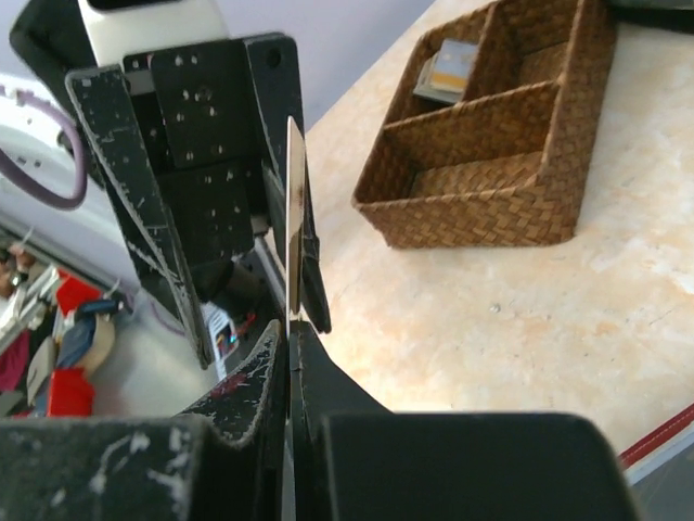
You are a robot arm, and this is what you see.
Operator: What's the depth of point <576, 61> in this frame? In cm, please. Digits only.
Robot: 40.2
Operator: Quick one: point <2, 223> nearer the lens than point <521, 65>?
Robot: No.
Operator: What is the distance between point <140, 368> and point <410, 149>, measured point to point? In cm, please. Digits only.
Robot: 53.1
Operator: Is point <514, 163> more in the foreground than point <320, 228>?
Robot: Yes.
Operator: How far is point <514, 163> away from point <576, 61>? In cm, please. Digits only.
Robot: 10.3
